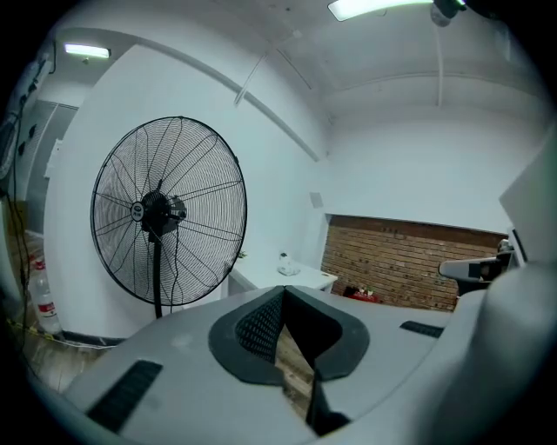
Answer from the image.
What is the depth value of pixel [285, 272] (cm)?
About 89.7 cm.
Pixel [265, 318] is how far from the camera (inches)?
Roughly 3.0 in from the viewpoint.
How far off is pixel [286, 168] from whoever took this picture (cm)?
That's 125.6 cm.
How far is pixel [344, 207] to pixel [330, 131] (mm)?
roughly 1252 mm
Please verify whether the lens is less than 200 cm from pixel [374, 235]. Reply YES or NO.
YES.
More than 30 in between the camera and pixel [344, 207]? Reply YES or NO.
YES.
